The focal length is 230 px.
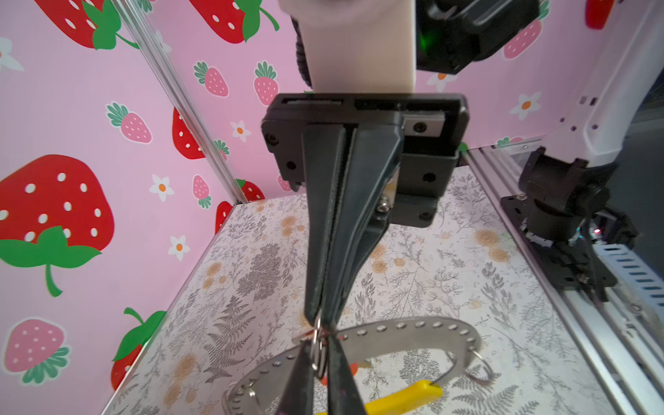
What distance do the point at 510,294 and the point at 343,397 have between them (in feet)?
1.34

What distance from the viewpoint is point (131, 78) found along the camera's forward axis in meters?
0.54

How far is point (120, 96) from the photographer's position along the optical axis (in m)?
0.51

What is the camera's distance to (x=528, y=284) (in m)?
0.36

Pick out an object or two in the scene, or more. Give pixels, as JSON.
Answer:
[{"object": "yellow segment", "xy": [402, 395]}, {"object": "small wire ring", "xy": [317, 345]}]

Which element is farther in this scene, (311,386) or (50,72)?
(50,72)

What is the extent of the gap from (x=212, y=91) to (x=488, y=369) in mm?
800

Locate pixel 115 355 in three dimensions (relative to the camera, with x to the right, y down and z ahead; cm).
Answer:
(-42.4, 27.0, 42.2)

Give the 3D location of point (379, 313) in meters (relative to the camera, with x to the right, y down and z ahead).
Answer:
(0.079, 0.167, 0.386)

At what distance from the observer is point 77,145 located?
1.388 ft

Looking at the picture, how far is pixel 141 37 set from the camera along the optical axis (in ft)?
1.85

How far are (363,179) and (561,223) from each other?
0.42m

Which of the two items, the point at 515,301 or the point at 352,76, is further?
the point at 515,301

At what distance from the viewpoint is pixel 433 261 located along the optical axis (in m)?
0.43

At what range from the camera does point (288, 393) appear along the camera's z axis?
0.06 metres

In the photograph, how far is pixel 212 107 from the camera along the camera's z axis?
0.67 m

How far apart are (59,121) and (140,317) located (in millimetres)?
383

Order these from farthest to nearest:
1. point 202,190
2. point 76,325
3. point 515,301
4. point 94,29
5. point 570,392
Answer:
point 202,190, point 94,29, point 76,325, point 515,301, point 570,392
